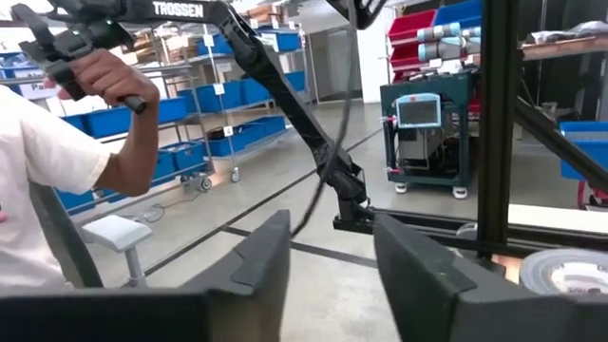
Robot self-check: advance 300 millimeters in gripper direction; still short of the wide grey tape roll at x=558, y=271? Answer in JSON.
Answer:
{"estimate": false}
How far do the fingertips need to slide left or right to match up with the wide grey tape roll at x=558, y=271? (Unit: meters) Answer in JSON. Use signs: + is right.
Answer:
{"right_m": 0.287}
